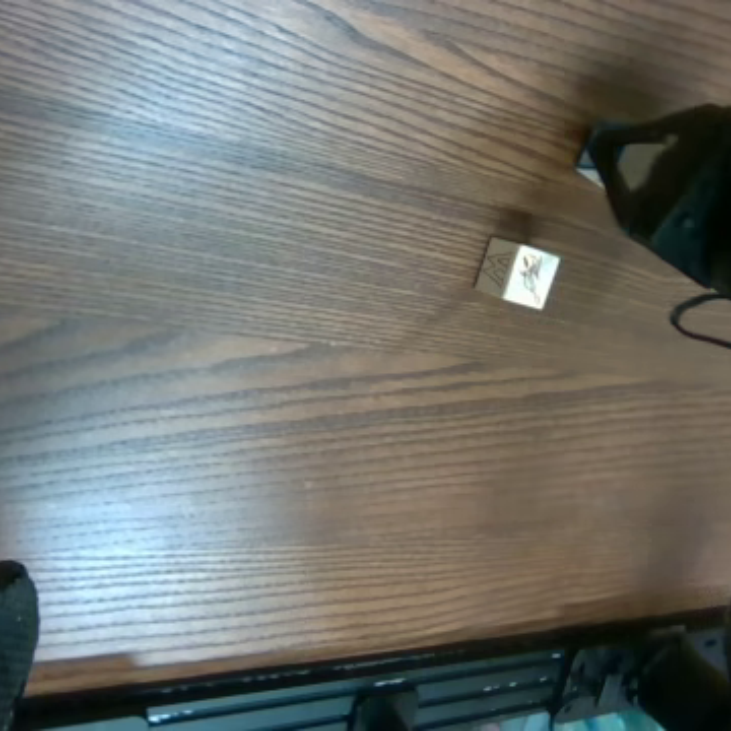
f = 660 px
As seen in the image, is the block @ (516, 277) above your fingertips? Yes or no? Yes.
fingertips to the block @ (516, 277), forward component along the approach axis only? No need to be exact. About 27cm.
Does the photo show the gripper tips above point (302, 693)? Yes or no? Yes.
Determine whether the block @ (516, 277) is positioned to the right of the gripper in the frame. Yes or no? Yes.
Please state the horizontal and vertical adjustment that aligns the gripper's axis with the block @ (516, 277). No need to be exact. Right: 8cm; down: 4cm.
